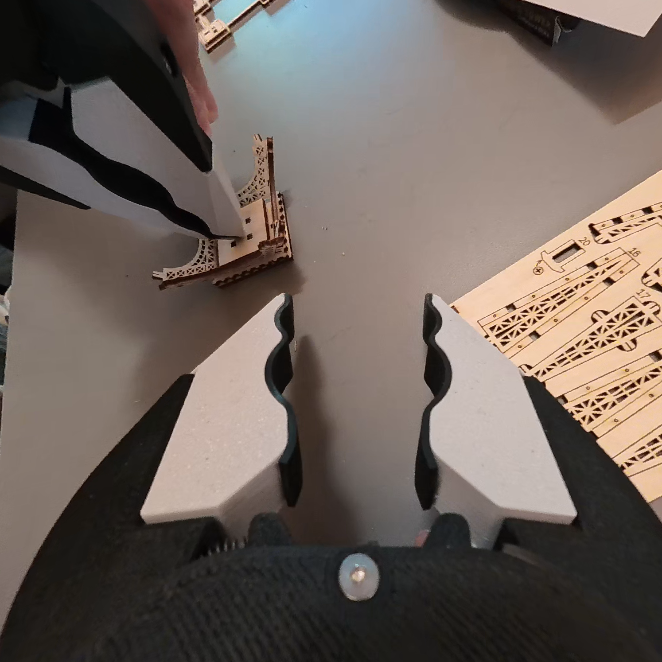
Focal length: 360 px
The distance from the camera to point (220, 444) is 0.08 metres.
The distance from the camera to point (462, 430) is 0.07 metres.
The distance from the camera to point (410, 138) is 0.19 metres.
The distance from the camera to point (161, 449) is 0.07 metres.
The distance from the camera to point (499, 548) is 0.06 metres.
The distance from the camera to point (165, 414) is 0.08 metres.
